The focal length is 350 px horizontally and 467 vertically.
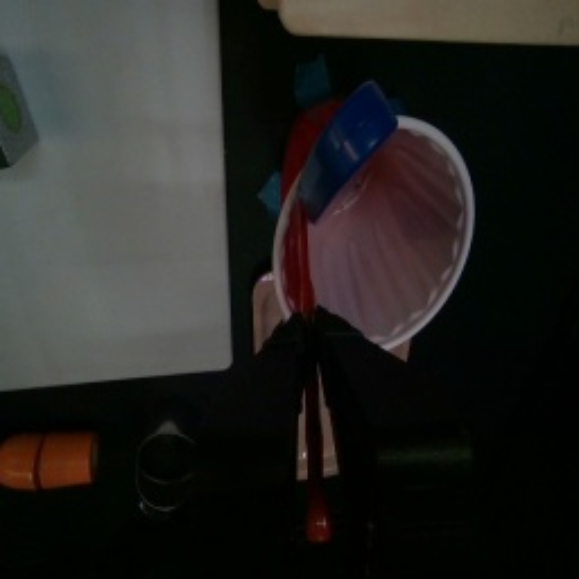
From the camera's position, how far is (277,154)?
0.820 ft

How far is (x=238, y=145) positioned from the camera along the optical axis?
0.244m

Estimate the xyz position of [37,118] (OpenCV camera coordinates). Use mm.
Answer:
(-159, -80, 218)

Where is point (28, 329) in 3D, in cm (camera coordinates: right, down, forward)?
(-20.9, 2.3, 27.7)

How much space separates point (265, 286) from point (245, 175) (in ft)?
0.213

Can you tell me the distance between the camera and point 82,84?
0.702ft

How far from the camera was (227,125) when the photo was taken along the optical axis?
23.7 centimetres

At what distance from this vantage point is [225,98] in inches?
9.05

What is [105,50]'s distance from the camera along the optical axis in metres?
0.209

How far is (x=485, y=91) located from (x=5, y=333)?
0.391 metres

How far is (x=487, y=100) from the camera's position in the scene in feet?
0.848

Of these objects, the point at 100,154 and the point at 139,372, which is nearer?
the point at 100,154

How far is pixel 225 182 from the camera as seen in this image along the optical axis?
0.831ft

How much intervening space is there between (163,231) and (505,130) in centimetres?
26.7

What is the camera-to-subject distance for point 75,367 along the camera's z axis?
29.9 cm

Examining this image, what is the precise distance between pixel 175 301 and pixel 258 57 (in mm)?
154

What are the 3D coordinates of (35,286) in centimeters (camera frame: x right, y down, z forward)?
(-19.3, -0.2, 26.3)

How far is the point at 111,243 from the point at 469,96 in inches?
10.77

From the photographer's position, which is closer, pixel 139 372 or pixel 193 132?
pixel 193 132

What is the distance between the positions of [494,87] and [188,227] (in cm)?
23.7

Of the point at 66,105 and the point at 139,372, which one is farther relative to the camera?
the point at 139,372
